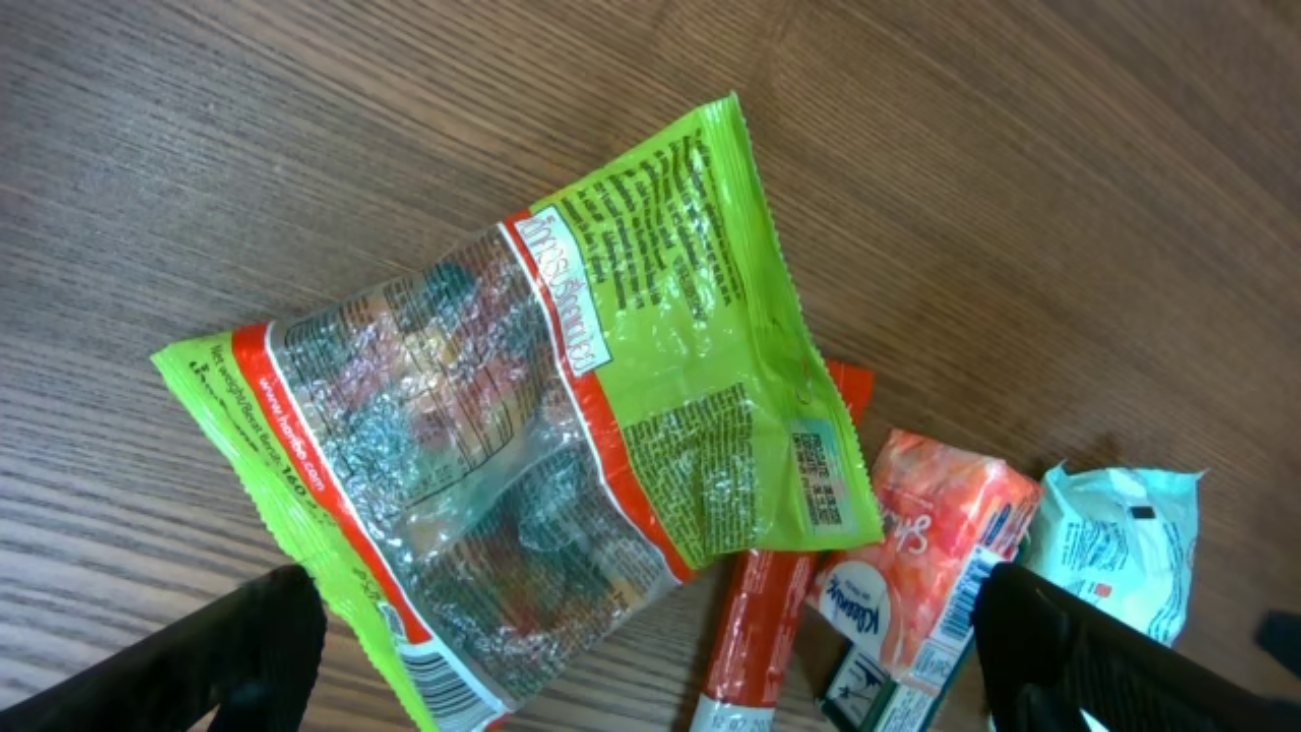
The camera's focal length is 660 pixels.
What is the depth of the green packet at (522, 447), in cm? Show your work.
Actual span ≈ 15.7 cm
Edge pixels: (288, 553), (802, 322)
Span in pixels = sqrt((802 - 288)^2 + (553 - 322)^2) = 564 px
Depth = focal length * actual span / span in pixels = 660 * 15.7 / 564 = 18.4 cm
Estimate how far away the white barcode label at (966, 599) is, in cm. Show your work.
Actual span ≈ 3.0 cm
Edge pixels: (947, 642), (989, 552)
Span in pixels = sqrt((989 - 947)^2 + (642 - 552)^2) = 99 px
Depth = focal length * actual span / span in pixels = 660 * 3.0 / 99 = 20.0 cm
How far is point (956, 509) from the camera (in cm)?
20.1
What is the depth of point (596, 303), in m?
0.180
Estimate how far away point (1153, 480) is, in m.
0.267
